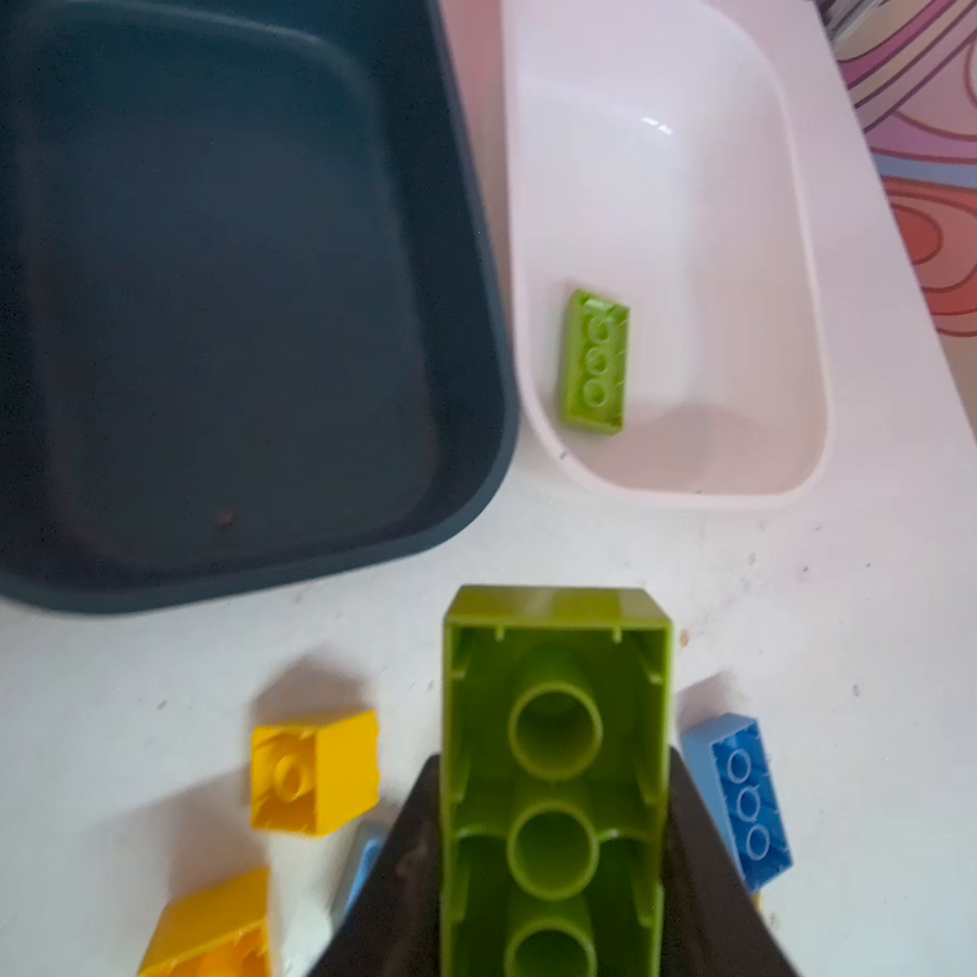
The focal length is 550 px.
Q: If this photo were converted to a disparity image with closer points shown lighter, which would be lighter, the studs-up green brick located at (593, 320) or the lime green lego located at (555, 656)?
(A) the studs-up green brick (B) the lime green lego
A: (B)
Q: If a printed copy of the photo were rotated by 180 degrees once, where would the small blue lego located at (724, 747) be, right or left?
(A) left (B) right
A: (A)
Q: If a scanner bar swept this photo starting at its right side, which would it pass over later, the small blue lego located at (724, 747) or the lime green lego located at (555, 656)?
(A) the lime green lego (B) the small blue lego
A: (A)
